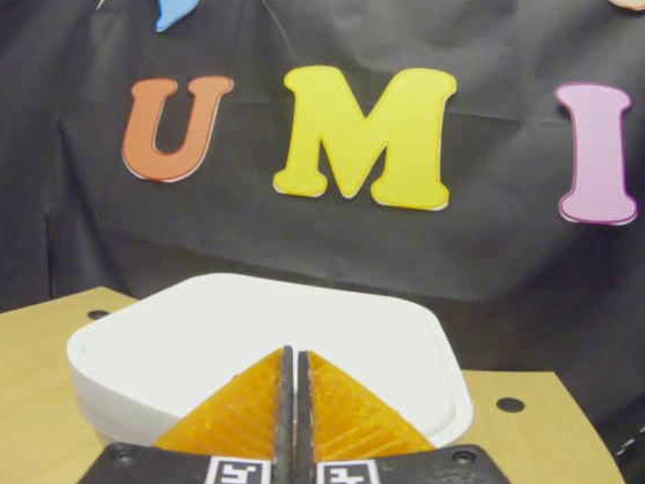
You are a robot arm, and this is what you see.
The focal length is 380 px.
* **the surface at column 291, row 36 distance to camera:** 69 cm.
* **line length the surface at column 502, row 254 to the surface at column 291, row 36:** 68 cm.
* **depth reading for the surface at column 61, row 327:** 61 cm.
* **camera range to the surface at column 227, row 114:** 75 cm.
* **front-most of the surface at column 502, row 254, the surface at column 105, row 162:** The surface at column 502, row 254.
